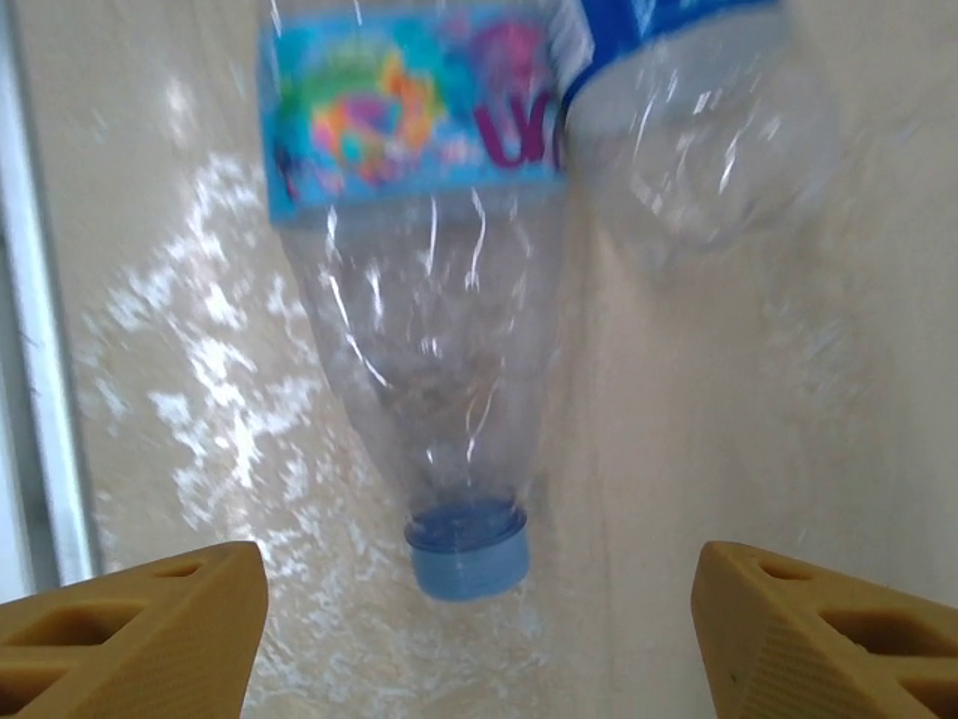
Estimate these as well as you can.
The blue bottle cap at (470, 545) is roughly 3.0 cm across.
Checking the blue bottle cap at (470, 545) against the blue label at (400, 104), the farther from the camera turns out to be the blue bottle cap.
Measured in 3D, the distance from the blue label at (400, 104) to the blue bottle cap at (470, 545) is 10.4 cm.
